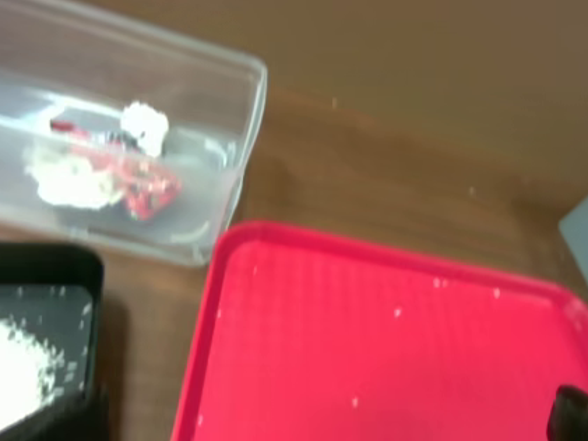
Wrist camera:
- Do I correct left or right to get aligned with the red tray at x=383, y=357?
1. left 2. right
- 2
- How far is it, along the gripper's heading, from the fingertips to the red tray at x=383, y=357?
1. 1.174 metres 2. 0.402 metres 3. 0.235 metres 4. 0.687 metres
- 3
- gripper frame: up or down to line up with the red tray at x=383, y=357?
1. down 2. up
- 1
